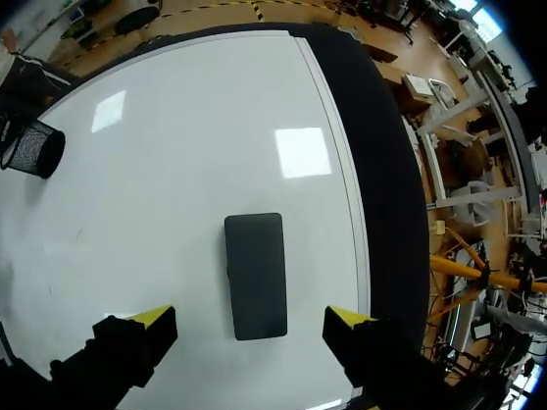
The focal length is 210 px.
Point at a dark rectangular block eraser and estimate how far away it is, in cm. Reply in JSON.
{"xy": [254, 235], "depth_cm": 16.5}
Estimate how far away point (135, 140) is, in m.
0.20
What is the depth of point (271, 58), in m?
0.20
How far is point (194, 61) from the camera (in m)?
0.20
